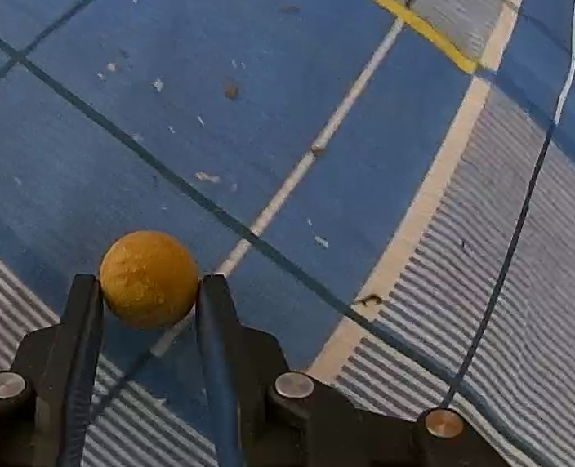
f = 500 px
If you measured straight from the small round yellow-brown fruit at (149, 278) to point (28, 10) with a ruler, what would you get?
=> roughly 11 cm
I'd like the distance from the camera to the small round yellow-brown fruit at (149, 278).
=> roughly 11 cm
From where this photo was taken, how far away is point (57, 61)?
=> roughly 14 cm
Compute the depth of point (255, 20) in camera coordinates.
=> roughly 16 cm
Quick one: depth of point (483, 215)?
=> roughly 16 cm
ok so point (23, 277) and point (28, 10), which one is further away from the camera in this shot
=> point (28, 10)
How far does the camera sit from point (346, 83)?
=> roughly 17 cm
